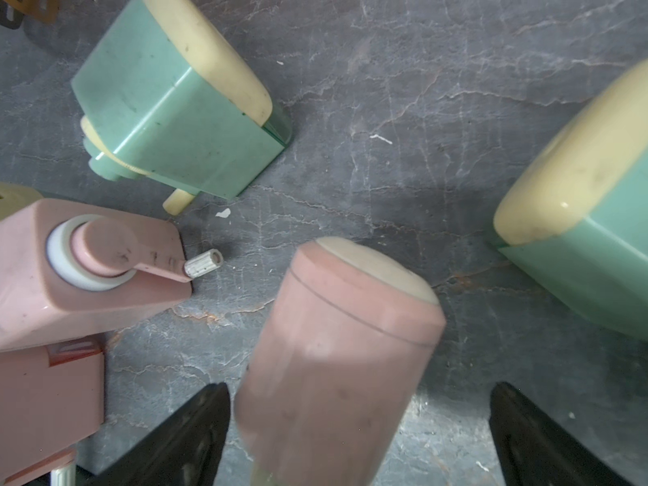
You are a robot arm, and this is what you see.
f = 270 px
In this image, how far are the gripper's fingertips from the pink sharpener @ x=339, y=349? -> Roughly 3.1 cm.
